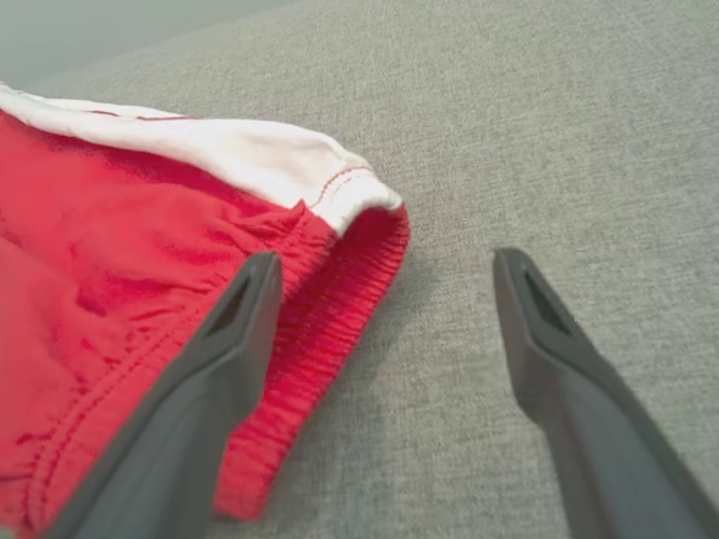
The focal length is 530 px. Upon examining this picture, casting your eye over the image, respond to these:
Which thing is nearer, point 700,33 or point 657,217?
point 657,217

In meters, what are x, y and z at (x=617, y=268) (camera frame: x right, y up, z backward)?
(0.066, 0.000, -0.136)

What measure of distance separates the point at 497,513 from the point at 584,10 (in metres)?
0.20

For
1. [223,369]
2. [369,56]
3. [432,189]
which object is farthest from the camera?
[369,56]

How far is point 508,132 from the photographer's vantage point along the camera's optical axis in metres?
0.18

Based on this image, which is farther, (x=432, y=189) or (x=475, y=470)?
(x=432, y=189)

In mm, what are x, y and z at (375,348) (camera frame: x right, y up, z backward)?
(4, -21, -142)

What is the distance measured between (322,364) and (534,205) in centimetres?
7.7

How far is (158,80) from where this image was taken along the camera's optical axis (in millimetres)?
289

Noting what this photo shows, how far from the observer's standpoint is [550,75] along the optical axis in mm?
190

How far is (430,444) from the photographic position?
125 mm

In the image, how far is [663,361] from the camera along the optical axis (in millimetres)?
121

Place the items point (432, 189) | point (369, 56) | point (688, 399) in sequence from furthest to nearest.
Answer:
point (369, 56)
point (432, 189)
point (688, 399)

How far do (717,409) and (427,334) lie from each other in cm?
6.5

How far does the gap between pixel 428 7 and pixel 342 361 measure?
0.20 m

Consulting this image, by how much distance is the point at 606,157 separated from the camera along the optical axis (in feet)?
0.52

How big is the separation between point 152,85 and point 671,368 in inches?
10.94

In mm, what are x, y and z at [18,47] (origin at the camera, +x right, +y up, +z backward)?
(-420, 272, -628)

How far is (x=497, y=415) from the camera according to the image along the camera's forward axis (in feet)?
0.41

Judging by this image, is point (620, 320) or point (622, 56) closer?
point (620, 320)

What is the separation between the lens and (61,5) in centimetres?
59.0

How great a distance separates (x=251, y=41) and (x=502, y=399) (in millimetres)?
249

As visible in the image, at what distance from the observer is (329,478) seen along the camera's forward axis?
12.7 cm
